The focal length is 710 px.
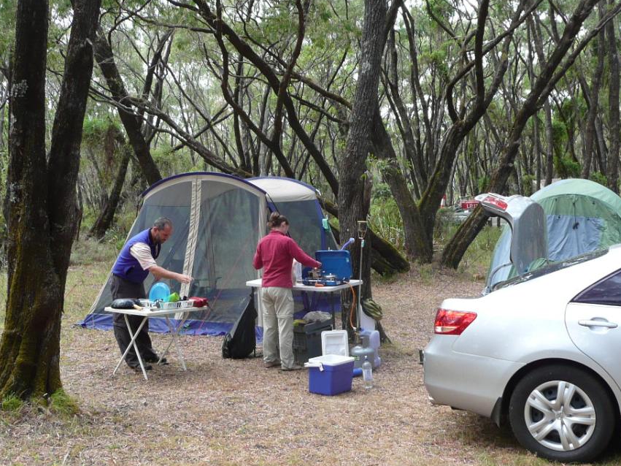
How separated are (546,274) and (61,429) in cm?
362

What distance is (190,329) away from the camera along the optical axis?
957cm

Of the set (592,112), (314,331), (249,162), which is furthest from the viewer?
(249,162)

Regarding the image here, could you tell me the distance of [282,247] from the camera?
24.9 ft

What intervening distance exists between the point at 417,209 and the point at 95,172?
1847 centimetres

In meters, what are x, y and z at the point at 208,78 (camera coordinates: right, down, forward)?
(-4.39, -6.64, 31.18)

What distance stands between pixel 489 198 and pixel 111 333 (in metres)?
5.26

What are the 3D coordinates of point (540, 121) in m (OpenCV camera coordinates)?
(8.48, -4.11, 26.07)

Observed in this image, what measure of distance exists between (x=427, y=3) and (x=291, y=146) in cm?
1314

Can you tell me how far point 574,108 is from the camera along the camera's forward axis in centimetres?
2641

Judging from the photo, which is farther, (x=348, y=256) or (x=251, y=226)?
(x=251, y=226)

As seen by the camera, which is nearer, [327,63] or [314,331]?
[314,331]

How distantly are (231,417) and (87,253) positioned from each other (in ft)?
46.0

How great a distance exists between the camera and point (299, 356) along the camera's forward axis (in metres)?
7.85

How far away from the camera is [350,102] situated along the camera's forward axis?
49.9 feet

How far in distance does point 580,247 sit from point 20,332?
10735 mm

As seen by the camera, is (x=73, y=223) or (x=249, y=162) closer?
(x=73, y=223)

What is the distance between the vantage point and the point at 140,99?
1337cm

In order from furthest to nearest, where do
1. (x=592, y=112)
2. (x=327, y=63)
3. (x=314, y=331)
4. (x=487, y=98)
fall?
(x=327, y=63)
(x=592, y=112)
(x=487, y=98)
(x=314, y=331)

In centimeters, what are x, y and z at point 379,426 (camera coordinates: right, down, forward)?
(54, 154, 561)

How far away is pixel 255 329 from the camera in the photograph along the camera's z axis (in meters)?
8.59

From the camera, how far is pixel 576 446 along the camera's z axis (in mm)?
4479

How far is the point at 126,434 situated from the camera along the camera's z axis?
5.26 m
